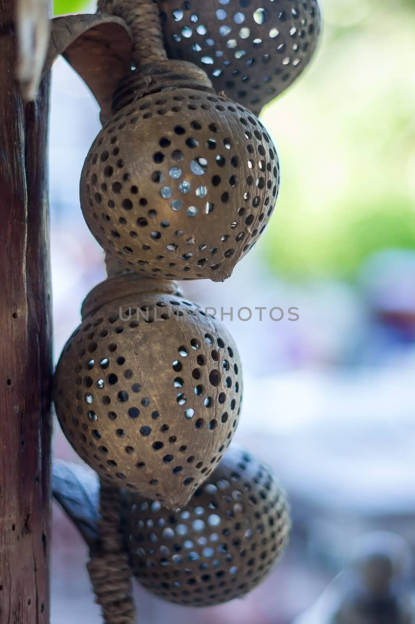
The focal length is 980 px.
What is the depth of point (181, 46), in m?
0.63
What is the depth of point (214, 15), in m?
0.62
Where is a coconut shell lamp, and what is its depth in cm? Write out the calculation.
Location: (148, 389)
Edges: (125, 274), (172, 507)
Size in pixels = √((172 − 125)² + (507 − 274)²) = 238 px
Actual size ≈ 14.0 cm
Distance = focal length × actual size ÷ size in pixels = 980 × 14.0 ÷ 238 = 57.6 cm
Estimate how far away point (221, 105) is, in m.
0.56
